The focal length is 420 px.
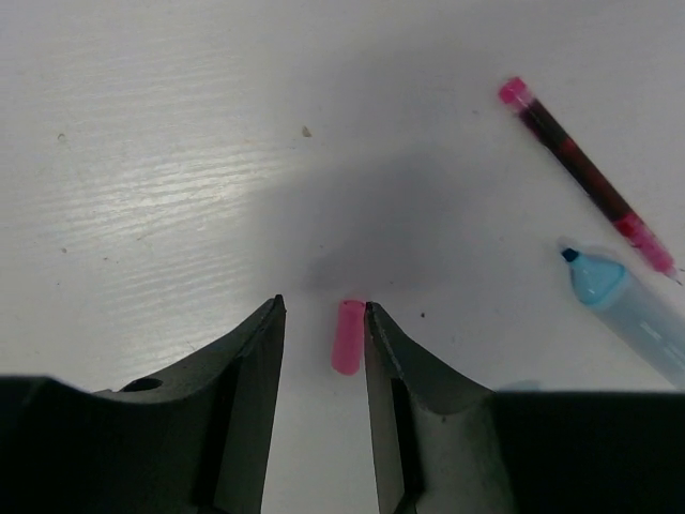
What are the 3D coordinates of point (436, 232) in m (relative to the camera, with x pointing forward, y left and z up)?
(0.178, -0.040, 0.011)

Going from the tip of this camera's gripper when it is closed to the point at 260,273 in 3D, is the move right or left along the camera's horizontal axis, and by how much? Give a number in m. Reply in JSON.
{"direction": "left", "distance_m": 0.028}

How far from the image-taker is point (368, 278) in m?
0.18

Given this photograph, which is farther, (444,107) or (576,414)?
(444,107)

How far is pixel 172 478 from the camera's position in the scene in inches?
2.36

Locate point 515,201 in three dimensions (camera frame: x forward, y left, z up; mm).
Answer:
(177, -74, 25)

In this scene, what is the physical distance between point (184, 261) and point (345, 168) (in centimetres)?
7.6

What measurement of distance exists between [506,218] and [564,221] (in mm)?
26

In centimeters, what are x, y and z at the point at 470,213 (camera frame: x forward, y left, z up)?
(17.7, -5.5, 2.0)

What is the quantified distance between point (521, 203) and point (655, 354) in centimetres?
10.4

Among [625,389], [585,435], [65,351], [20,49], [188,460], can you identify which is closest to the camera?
[585,435]

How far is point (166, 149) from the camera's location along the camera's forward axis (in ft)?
0.53

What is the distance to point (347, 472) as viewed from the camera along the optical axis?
8.06 inches

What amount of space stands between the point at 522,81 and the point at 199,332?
0.17 m

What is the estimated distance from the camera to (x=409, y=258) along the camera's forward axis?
7.08 inches

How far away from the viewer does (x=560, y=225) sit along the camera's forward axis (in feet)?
0.59

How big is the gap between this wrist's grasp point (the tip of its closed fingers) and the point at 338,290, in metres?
0.03

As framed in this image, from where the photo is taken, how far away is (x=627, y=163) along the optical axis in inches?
6.95

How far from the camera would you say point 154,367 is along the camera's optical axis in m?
0.18

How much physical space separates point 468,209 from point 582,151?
0.169 ft

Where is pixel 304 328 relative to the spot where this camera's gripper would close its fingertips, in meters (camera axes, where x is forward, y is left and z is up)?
(0.035, 0.010, -0.012)

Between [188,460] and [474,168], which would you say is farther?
[474,168]

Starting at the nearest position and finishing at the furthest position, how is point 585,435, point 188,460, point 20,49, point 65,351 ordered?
point 585,435 → point 188,460 → point 20,49 → point 65,351

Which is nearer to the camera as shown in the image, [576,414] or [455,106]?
[576,414]

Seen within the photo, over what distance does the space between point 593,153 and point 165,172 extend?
6.91 inches

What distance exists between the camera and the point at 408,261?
180 millimetres

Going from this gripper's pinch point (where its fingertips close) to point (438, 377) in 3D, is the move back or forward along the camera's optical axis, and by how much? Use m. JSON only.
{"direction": "back", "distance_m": 0.067}
